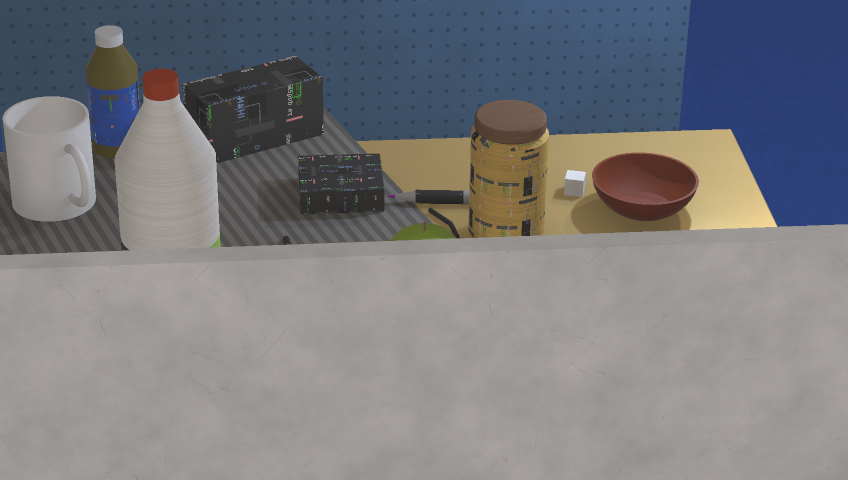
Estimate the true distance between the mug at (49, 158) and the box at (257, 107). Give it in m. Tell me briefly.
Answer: 0.26 m
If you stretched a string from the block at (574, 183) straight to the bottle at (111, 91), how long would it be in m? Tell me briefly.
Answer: About 0.52 m apart.
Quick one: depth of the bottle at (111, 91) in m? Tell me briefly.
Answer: It's 2.14 m away.
